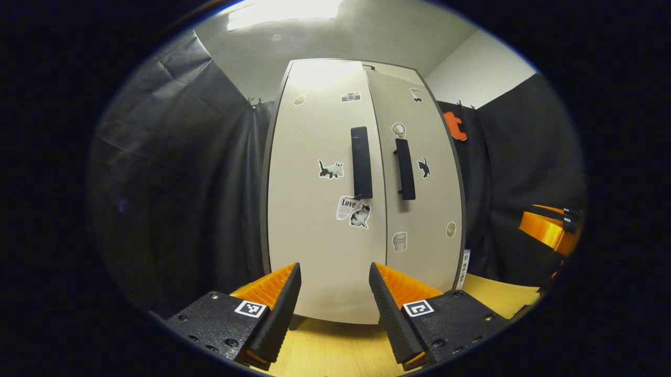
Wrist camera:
(1) Guess how far point <431, 294> is from the lens. (in centimetres) Answer in JSON.
Solution: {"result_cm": 7.8}
(2) What's the straight distance from point <215, 176> over to point <194, 217>? (in centimetres) Answer in JSON.
Solution: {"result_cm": 23.3}
(3) Tell me the distance from the camera to point <222, 284>. (in centimetres) Answer in JSON.
Solution: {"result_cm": 49.1}
(4) Work out whether point <219, 223> or point <229, 167> is the more distant one. Answer in JSON.
Solution: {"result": "point <229, 167>"}
(5) Point <194, 217> is how far from the camera? (in centimetres) Answer in JSON.
Solution: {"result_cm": 44.1}
(6) Looking at this photo, what's the depth of point <213, 93>? (in centimetres) Answer in JSON.
Solution: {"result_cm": 50.2}
(7) how far is it point <222, 284> to point <219, 223>
(in centimetres) Answer in JSON.
Solution: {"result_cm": 31.5}
(8) What's the as-the-crow-flies distance from point <229, 167> to point <213, 93>? (in centimetres) Answer in JSON.
Solution: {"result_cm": 44.2}
